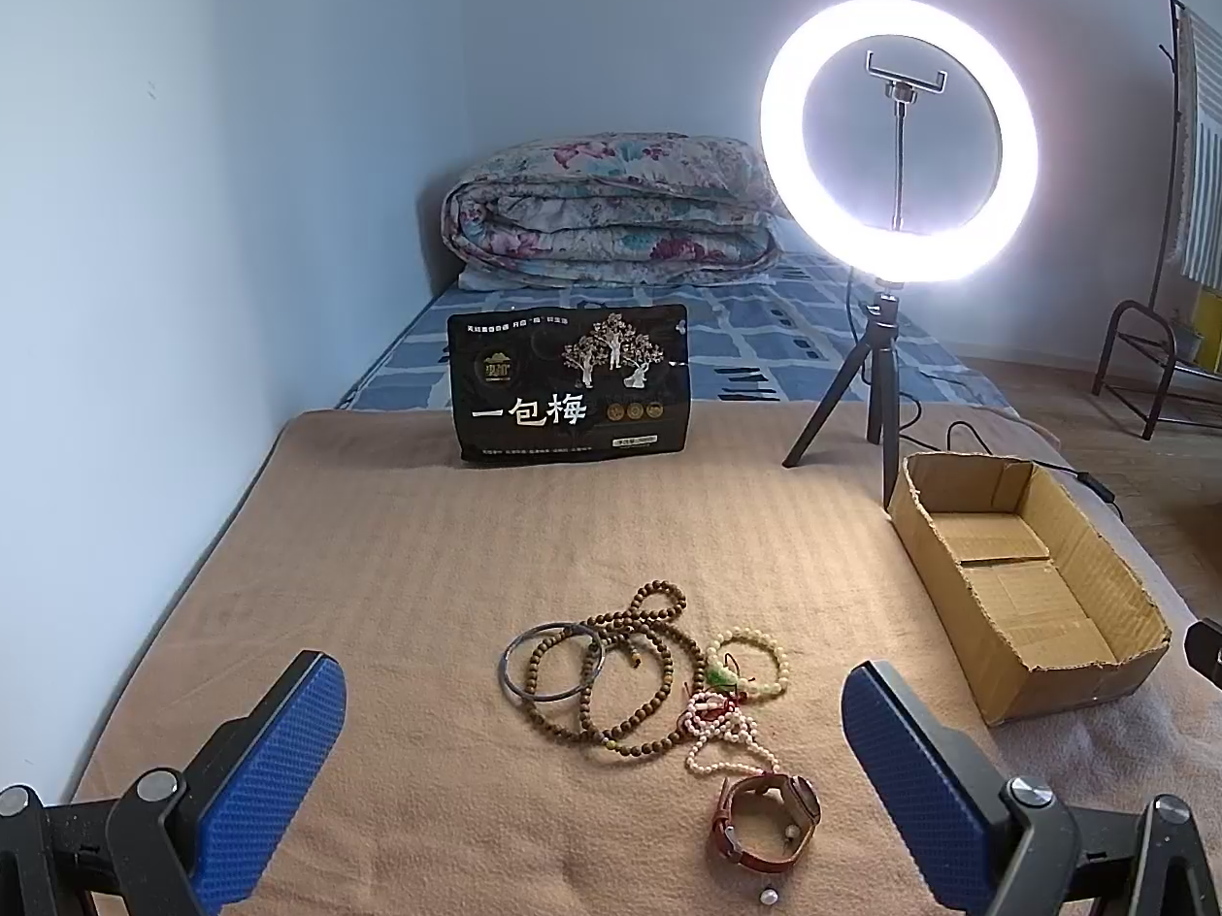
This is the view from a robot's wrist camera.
Query: Assuming they are the same real size, which would fill less of this camera's frame, the loose pearl at (768, 898) or the tripod at (897, 160)?
Result: The tripod
Query: With only the camera's flash lighting them and equally reflective surfaces, which should I tell someone will look dimmer, the loose pearl at (768, 898) or the tripod at (897, 160)?
Result: The tripod
Query: In which direction, right or left, would the tripod at (897, 160) travel across the frame if it were brought toward the middle?
Result: Left
Query: A caption banner slides in from one edge of the photo. From which edge, bottom or top, must it come to cover the red leather watch at (766, 825) before the tripod at (897, 160)?
Result: Bottom
